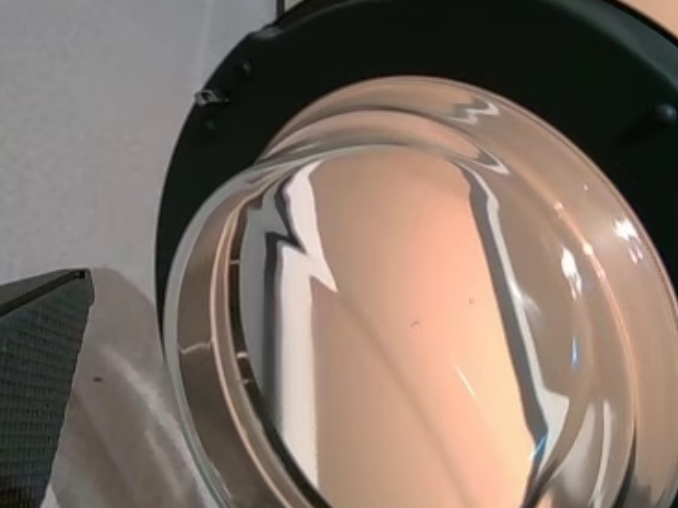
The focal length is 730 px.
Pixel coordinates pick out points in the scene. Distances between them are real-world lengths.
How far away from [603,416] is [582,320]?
0.043 m

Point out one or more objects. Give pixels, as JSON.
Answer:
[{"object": "door", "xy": [440, 331]}]

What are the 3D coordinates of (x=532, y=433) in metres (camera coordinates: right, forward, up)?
(0.088, 0.338, -0.082)

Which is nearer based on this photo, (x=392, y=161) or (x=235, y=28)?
(x=392, y=161)

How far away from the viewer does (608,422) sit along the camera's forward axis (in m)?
0.318

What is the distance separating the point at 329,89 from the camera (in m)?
0.398

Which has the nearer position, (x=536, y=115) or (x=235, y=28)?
(x=536, y=115)

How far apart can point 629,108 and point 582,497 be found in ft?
0.562

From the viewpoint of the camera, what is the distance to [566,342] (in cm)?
32.4

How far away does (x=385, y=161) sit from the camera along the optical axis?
1.186 feet

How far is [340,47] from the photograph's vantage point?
0.390 metres

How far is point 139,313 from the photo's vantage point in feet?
2.580

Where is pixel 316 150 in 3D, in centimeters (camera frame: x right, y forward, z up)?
(-1.2, 37.2, 5.4)

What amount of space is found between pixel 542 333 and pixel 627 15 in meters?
0.143

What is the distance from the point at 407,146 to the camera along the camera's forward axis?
353 mm

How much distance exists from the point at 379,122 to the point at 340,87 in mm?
45

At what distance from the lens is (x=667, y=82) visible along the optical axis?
293 mm
